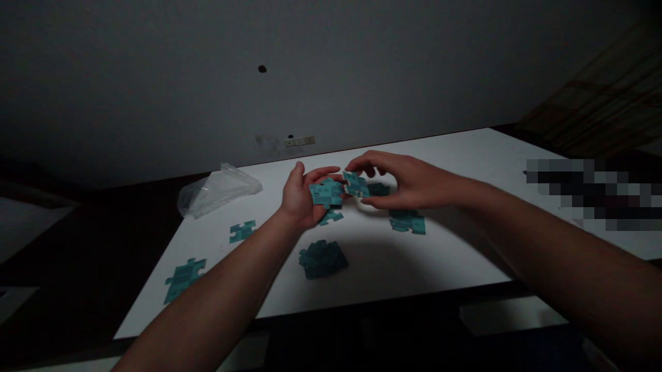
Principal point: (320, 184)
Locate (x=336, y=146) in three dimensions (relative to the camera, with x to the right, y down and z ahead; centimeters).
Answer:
(13.3, -42.6, 136.1)

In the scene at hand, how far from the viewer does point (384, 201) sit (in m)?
0.211

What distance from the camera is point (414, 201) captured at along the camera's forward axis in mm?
196

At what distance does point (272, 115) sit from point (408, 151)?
1.039 meters

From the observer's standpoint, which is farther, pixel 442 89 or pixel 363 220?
pixel 442 89

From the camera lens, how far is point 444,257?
240mm

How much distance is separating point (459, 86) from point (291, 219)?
1.801 metres

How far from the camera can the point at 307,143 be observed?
4.317ft

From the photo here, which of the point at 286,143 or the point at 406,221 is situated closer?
the point at 406,221

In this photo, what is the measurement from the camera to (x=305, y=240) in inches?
11.28

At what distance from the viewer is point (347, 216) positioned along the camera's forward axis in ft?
1.041

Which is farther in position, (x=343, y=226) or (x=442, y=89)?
(x=442, y=89)

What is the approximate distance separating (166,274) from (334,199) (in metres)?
0.341

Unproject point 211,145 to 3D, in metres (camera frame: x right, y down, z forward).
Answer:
(-0.790, -0.370, 1.155)

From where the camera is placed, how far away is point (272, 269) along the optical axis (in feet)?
0.764

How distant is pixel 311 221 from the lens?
0.267m

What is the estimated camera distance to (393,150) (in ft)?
1.681

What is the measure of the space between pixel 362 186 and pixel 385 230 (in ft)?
0.416

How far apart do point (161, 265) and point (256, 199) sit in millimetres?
226

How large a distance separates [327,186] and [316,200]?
38mm

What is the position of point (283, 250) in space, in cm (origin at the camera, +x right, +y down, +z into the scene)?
(-5.8, 13.9, 25.2)
